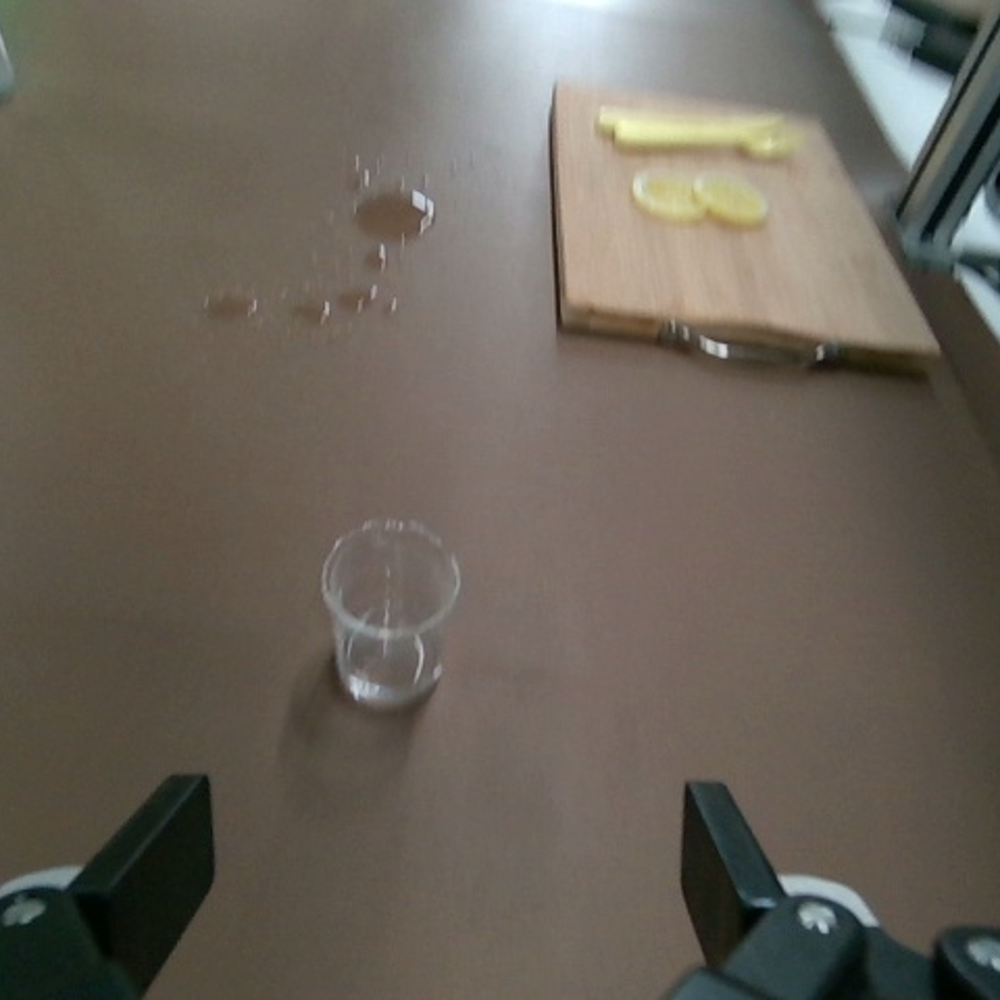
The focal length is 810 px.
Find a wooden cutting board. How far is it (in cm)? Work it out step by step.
Pixel: (815, 280)
Endpoints: (552, 207), (889, 252)
Apparent span = √((889 − 552)² + (252 − 207)²) = 340 px
Real span ≈ 24.4 cm
Distance from the camera = focal length × real span / apparent span = 810 × 24.4 / 340 = 58.1 cm
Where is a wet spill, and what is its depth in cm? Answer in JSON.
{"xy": [390, 213], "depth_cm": 55.2}
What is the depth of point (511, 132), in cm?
65.6
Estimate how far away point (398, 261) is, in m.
0.515
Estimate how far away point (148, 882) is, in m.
0.123
